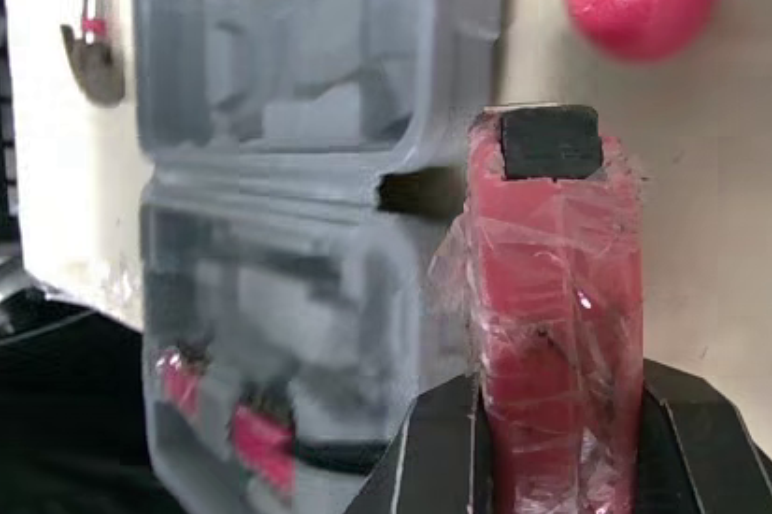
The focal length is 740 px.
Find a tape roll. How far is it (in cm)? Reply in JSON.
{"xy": [546, 271], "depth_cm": 7.6}
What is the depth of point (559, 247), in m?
0.076
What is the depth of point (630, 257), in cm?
7.7
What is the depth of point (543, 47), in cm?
14.6
